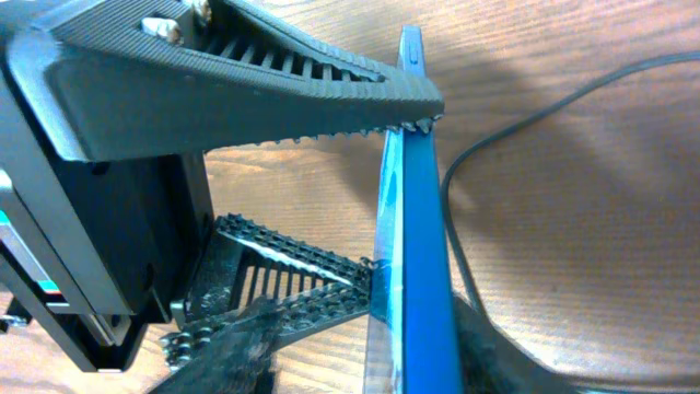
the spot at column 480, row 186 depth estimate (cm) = 24.3
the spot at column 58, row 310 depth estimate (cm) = 7.6
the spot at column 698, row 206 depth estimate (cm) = 18.4
